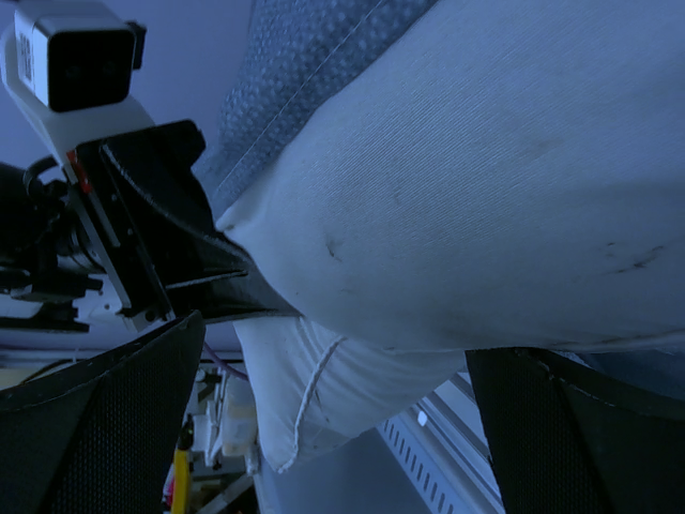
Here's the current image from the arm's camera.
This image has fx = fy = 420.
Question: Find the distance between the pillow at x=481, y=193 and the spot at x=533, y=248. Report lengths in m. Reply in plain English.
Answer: The actual distance between the pillow at x=481, y=193 and the spot at x=533, y=248 is close to 0.015 meters.

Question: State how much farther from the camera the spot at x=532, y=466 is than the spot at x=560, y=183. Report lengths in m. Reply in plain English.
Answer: The difference in camera distance, the spot at x=532, y=466 minus the spot at x=560, y=183, is 0.028 meters.

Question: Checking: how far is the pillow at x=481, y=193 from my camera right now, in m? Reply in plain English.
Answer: The depth of the pillow at x=481, y=193 is 0.075 meters.

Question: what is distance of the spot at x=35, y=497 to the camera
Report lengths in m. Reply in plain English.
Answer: From the lens, the spot at x=35, y=497 is about 0.067 meters away.

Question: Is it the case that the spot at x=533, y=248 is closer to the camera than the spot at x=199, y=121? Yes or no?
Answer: yes

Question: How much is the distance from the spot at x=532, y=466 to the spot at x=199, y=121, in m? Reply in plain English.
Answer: The direct distance between the spot at x=532, y=466 and the spot at x=199, y=121 works out to 0.752 meters.

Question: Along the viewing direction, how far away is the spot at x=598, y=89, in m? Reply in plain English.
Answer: The spot at x=598, y=89 appears at a camera distance of 0.060 meters.

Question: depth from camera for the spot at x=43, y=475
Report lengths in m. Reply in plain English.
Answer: The picture puts the spot at x=43, y=475 at a depth of 0.067 meters.

